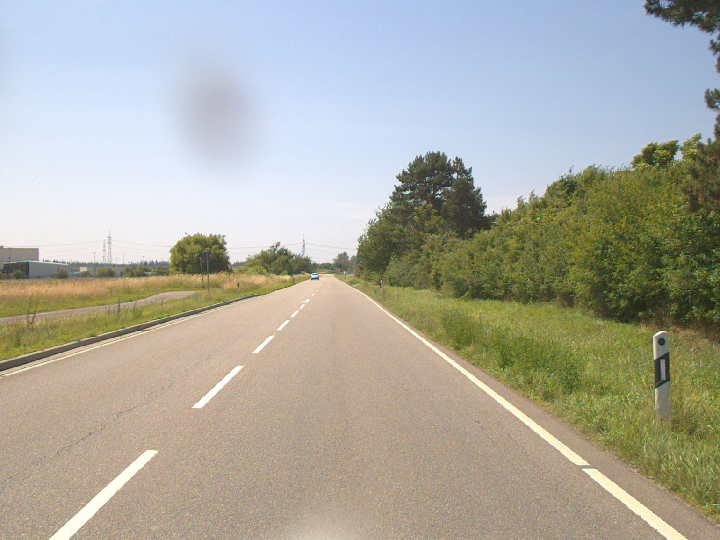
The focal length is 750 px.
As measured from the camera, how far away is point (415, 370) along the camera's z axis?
11.8 m

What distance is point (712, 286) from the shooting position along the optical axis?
13499 millimetres

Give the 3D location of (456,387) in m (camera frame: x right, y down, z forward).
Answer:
(1.27, 1.49, 10.04)

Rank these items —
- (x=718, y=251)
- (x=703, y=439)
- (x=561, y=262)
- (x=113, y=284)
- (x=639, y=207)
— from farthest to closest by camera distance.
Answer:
(x=113, y=284) → (x=561, y=262) → (x=639, y=207) → (x=718, y=251) → (x=703, y=439)

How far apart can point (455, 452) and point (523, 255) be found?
22435mm

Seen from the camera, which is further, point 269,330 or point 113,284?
point 113,284

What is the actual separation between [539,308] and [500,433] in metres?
17.0

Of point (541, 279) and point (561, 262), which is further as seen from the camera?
point (541, 279)

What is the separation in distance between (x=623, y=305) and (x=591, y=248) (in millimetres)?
1592

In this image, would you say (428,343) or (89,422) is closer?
(89,422)

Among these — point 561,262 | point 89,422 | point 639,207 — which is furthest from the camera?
point 561,262

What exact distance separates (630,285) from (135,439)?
14211mm

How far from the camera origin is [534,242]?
28256mm

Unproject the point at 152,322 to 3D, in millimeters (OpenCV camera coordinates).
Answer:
(-6407, 1554, 23223)

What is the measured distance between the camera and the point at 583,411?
25.5ft

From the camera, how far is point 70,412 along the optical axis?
850cm

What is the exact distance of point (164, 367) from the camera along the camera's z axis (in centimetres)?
1246

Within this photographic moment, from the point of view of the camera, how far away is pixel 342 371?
11.6 m

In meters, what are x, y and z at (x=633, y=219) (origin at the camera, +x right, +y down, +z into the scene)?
(6.87, -1.20, 19.02)

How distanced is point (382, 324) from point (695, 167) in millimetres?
9960

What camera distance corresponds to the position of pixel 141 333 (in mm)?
20208

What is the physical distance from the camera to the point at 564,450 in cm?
663

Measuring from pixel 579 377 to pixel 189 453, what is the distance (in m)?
4.71
